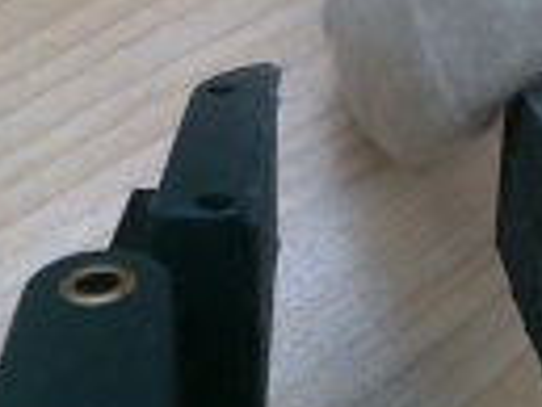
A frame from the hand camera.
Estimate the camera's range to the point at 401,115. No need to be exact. 0.13 m
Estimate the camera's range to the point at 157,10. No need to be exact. 0.17 m
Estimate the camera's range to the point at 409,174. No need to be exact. 0.15 m
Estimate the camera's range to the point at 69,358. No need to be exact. 0.07 m
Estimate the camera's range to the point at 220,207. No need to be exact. 0.08 m
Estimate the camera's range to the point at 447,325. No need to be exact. 0.14 m
